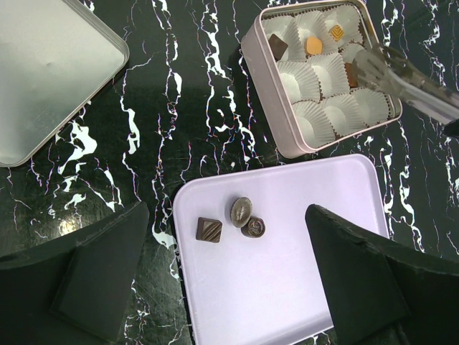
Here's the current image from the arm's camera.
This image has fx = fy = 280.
- How far ahead of your fingertips is the tray at (x=255, y=290), counting only the way the gripper faces?
- 3.3 cm ahead.
- Do I correct left or right to get aligned with the tray at (x=255, y=290)?
- Right, as far as I can tell.
